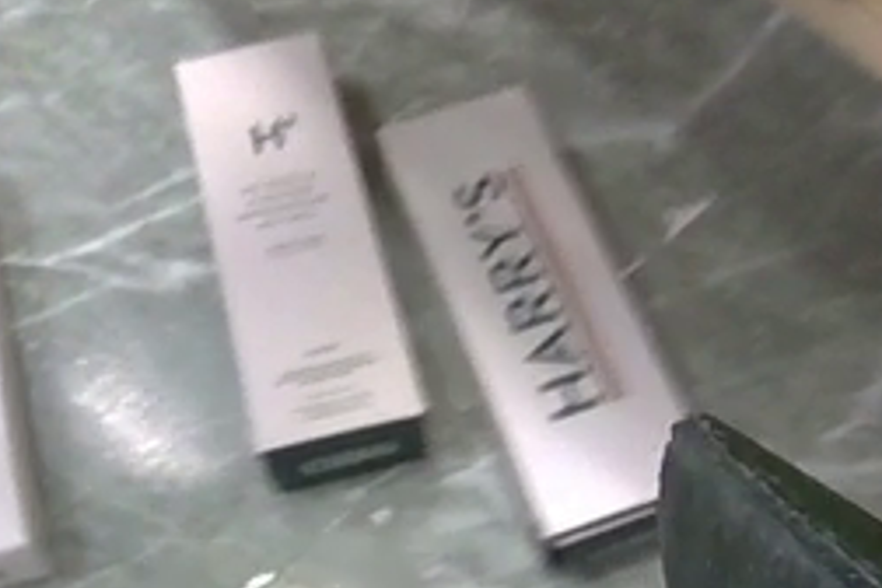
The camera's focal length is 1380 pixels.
Input: the white box at pixel (330, 383), width
Output: Around 5.4 cm across.
